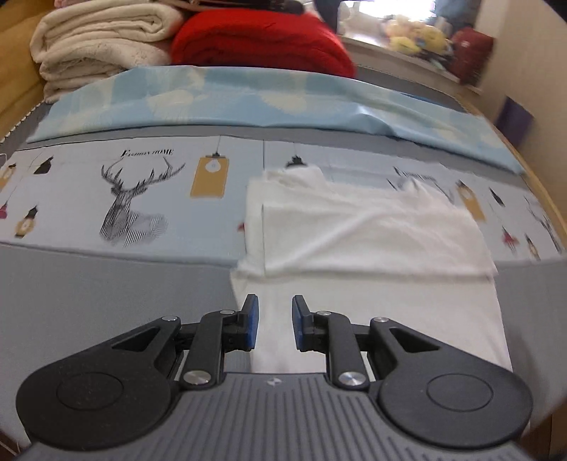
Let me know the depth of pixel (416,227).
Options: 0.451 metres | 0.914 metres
0.451 metres
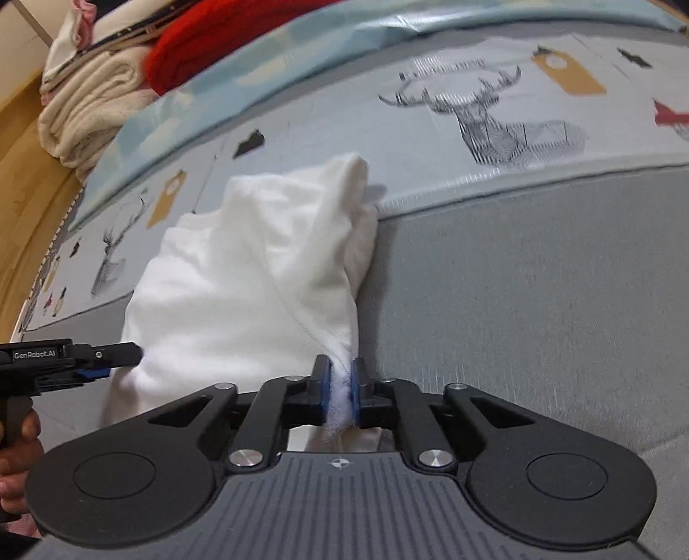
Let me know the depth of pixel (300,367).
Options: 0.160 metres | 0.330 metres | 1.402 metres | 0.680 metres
0.160 metres
